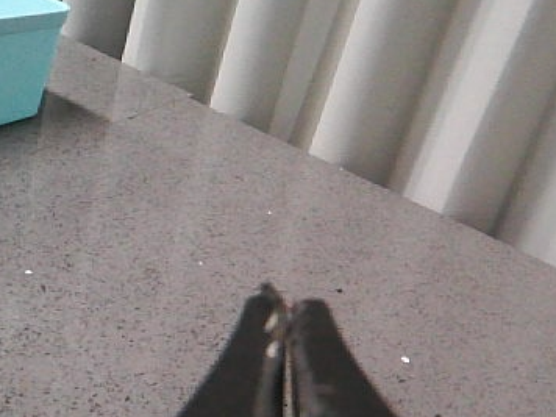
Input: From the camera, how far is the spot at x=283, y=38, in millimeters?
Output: Somewhere near 761 millimeters.
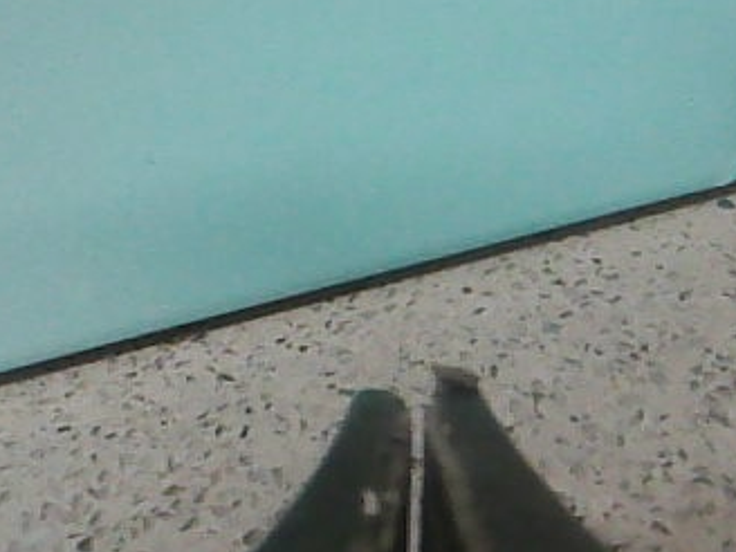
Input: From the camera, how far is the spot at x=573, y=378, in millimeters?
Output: Somewhere near 181 millimeters.
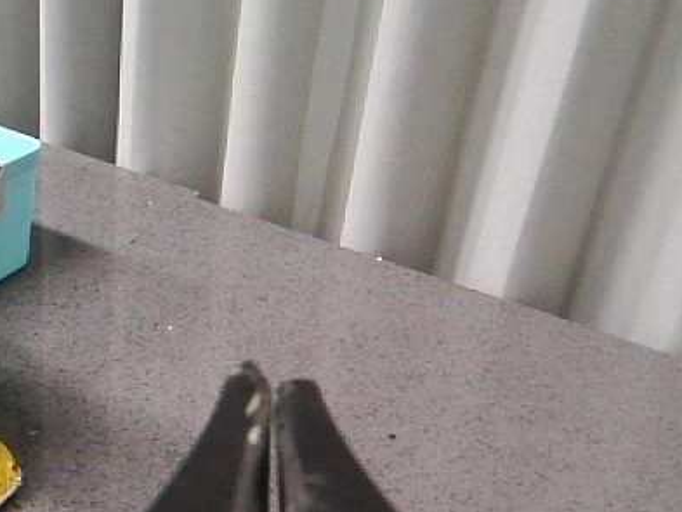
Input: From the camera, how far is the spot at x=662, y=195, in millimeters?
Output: Somewhere near 659 millimeters.
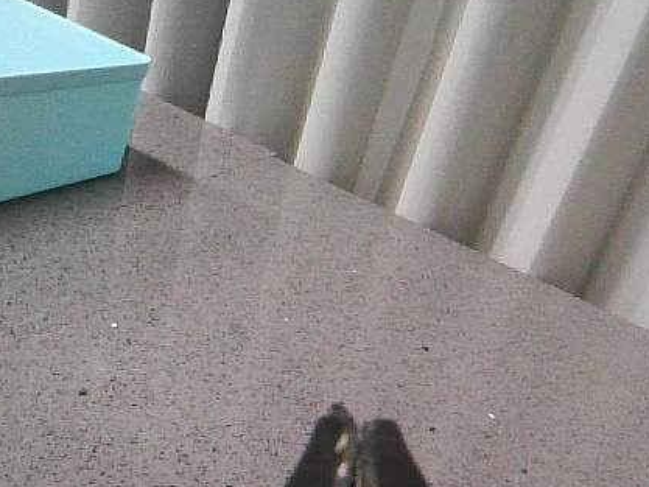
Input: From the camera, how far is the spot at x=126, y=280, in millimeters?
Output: Somewhere near 525 millimeters.
